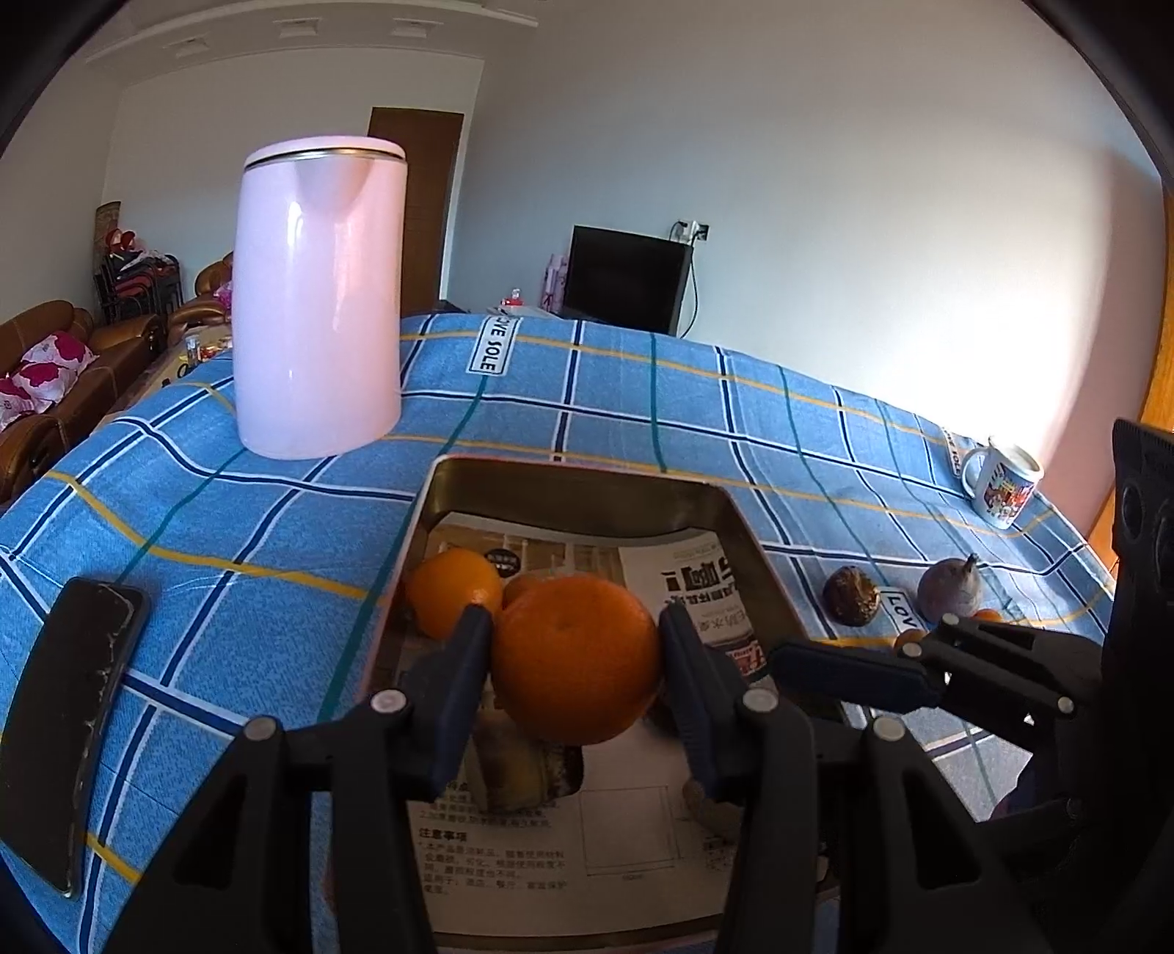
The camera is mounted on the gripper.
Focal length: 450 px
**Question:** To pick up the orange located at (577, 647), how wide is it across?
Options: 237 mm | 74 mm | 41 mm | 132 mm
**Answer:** 41 mm

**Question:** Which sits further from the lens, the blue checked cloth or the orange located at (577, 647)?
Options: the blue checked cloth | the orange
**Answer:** the blue checked cloth

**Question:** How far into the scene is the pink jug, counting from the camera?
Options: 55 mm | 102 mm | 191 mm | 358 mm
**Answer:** 191 mm

